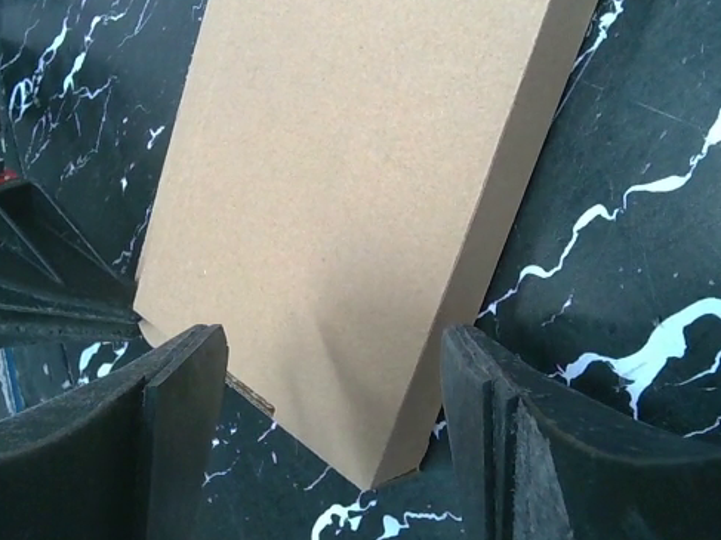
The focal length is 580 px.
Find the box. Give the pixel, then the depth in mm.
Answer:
(375,132), 168 mm

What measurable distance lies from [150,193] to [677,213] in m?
0.238

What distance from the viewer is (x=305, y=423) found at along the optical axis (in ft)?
0.585

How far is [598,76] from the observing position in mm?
161

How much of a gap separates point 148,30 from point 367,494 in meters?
0.252

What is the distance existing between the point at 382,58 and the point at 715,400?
0.411ft

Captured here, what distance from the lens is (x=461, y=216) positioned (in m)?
0.151

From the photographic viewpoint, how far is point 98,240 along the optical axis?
0.321 metres

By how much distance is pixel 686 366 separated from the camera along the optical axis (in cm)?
14.5

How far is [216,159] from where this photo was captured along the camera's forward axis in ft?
0.689

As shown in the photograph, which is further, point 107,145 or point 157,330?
point 107,145

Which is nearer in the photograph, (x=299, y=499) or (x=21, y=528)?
(x=21, y=528)

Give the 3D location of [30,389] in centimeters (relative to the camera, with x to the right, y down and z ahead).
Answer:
(-21.2, 7.7, 37.1)

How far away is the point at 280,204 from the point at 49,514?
131mm

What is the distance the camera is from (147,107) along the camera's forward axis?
0.298 metres

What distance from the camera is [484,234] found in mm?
159

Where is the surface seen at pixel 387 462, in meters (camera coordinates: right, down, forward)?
(0.008, 0.055, 0.165)

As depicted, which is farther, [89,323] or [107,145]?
[107,145]
